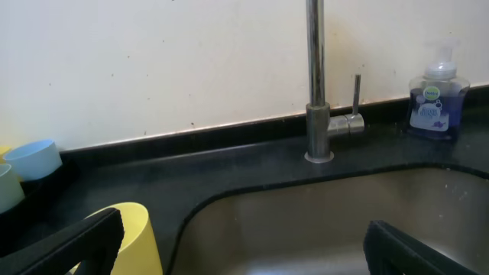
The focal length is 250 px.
Should the jaws be shifted right to match up with the soap bottle at pixel (435, 95)?
[A] Yes [B] No

[A]

Compute the distance along the gripper's forward axis from the finger tips to the soap bottle at pixel (435, 95).
[A] 26.2 inches [B] 12.6 inches

[B]

